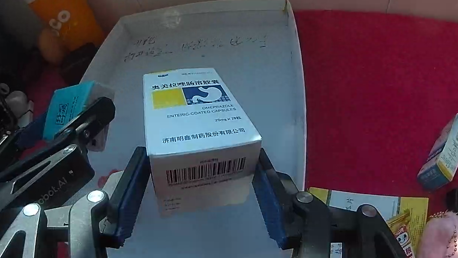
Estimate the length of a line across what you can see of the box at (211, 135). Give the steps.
Actual span ≈ 5.0 cm
Endpoints: (145, 145), (255, 129)
Span in pixels = √((255 - 145)² + (145 - 129)²) = 111 px
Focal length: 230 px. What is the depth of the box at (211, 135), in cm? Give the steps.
Depth = focal length × actual span / span in pixels = 230 × 5.0 / 111 = 10.4 cm
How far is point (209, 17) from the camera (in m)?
0.304
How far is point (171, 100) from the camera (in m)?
0.125
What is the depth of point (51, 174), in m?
0.088
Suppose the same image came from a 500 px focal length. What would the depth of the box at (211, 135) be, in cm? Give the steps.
Depth = focal length × actual span / span in pixels = 500 × 5.0 / 111 = 22.5 cm
